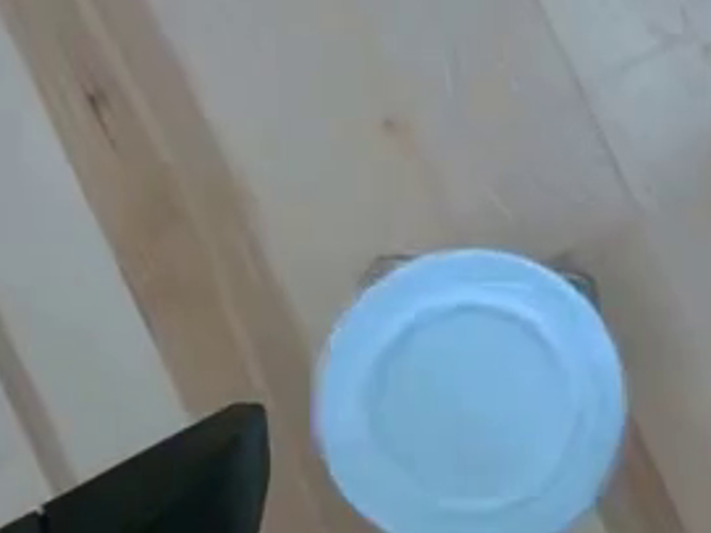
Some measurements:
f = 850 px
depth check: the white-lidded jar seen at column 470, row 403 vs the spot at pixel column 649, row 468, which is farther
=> The spot at pixel column 649, row 468, it's more distant.
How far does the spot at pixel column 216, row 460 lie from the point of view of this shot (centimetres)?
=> 8.9 cm from the camera.
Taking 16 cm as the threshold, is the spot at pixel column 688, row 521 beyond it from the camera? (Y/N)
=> Y.
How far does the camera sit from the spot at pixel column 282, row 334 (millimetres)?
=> Somewhere near 234 mm.
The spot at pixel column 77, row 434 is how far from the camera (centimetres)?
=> 24.3 cm, roughly.
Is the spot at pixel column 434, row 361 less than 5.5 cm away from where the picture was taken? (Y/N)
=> N.
